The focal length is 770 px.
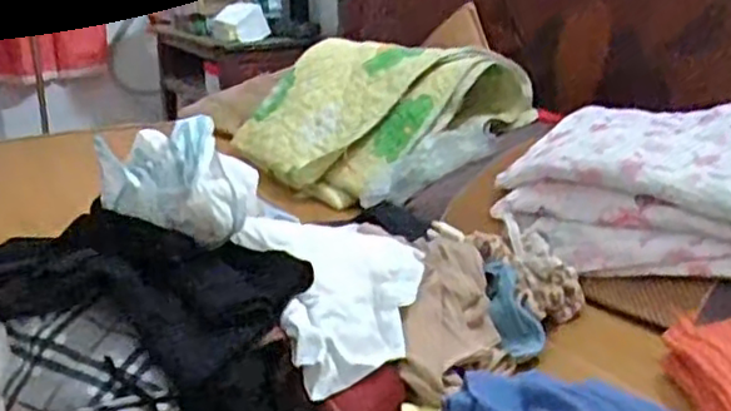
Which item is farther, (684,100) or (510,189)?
(684,100)

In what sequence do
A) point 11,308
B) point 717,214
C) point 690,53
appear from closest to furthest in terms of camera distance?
point 11,308
point 717,214
point 690,53

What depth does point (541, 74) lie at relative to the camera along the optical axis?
1.64 m

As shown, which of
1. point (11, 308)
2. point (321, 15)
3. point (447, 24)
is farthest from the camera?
point (321, 15)

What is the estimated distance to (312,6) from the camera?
8.742ft

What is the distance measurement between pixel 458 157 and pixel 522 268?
372 mm

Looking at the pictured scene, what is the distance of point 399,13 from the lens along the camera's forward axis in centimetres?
201.3

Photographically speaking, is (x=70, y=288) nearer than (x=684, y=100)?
Yes

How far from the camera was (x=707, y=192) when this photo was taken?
94.0cm

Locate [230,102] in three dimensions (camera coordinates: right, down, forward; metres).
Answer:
(-0.354, -0.272, 2.037)

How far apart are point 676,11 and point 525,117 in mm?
335

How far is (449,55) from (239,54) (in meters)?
1.20

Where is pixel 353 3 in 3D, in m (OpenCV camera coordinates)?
(-0.034, -0.570, 2.182)

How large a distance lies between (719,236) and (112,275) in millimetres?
686

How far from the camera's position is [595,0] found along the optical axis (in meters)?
1.47

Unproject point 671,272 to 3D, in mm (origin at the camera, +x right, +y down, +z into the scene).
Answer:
(387, 85, 980)

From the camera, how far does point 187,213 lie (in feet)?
2.43

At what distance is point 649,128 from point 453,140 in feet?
1.13

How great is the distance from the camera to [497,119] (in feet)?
5.15

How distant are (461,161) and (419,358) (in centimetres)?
58.7

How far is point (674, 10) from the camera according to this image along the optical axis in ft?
4.54

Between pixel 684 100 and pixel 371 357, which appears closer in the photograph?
pixel 371 357

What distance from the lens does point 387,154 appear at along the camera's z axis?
1.42m
